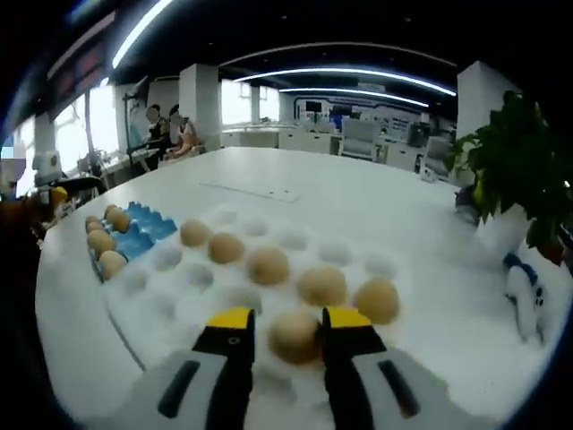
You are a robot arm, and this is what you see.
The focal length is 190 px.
white tray pixel = (170, 305)
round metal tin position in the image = No round metal tin in this image.
blue egg tray pixel = (136, 238)
